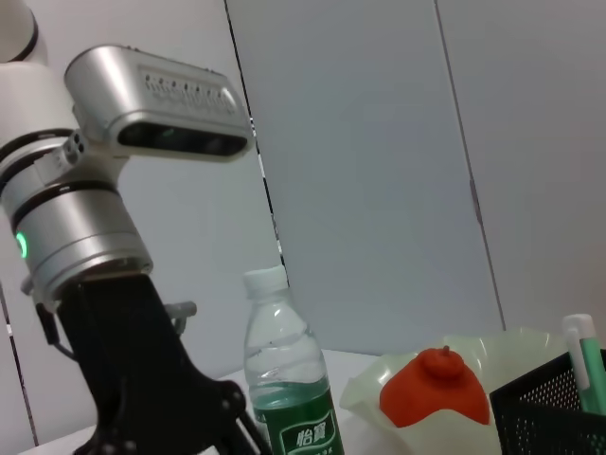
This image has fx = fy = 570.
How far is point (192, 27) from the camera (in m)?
0.915
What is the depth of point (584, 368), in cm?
29.1
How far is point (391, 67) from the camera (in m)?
0.690
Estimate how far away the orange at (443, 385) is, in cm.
48.9
